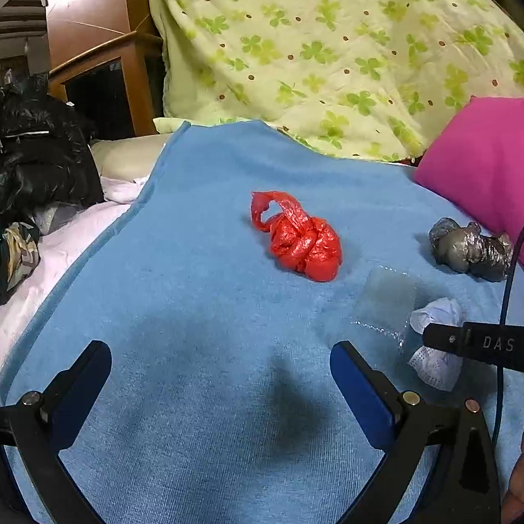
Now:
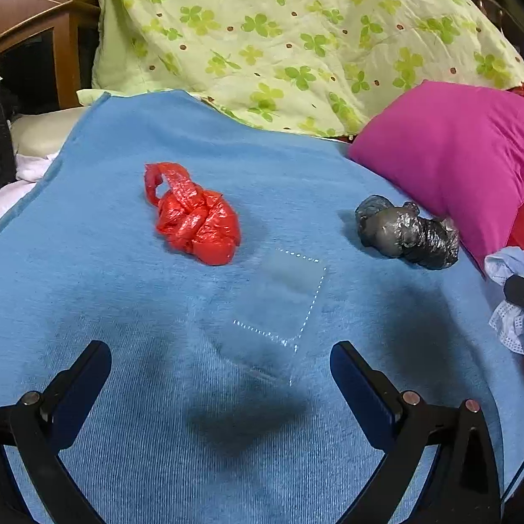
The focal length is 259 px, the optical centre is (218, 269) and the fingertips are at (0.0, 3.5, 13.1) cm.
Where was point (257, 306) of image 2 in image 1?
[365, 316]
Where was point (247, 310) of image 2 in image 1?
[357, 320]
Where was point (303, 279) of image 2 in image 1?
[399, 293]
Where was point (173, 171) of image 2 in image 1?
[285, 199]
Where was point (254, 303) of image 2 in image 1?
[361, 313]
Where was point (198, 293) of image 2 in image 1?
[310, 305]
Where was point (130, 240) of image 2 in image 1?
[241, 259]
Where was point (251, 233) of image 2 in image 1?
[347, 254]
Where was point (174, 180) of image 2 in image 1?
[288, 207]
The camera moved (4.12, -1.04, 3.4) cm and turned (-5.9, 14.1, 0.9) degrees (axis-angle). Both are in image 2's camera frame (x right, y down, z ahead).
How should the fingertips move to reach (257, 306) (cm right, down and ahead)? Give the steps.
In image 1: (365, 316)
Lens distortion: too large to triangulate
Depth: about 14.2 cm
Right of the camera = (x - centre x) * depth / focal length = (257 - 218) * 14.2 / 259 = 2.1 cm
Down from the camera = (y - centre y) * depth / focal length = (306 - 269) * 14.2 / 259 = 2.0 cm
From the fingertips = (right, down, depth) - fingertips = (2.1, 2.0, 14.2) - (0.0, 3.5, 13.1) = (2.1, -1.5, 1.1) cm
Between the fingers? maybe
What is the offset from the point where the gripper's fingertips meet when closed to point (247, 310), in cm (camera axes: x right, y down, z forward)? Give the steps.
In image 1: (357, 320)
Lens distortion: too large to triangulate
Depth: about 14.1 cm
Right of the camera = (x - centre x) * depth / focal length = (247 - 218) * 14.1 / 259 = 1.6 cm
Down from the camera = (y - centre y) * depth / focal length = (310 - 269) * 14.1 / 259 = 2.2 cm
From the fingertips = (right, down, depth) - fingertips = (1.6, 2.2, 14.1) - (0.0, 3.5, 13.1) = (1.6, -1.3, 1.0) cm
Between the fingers? maybe
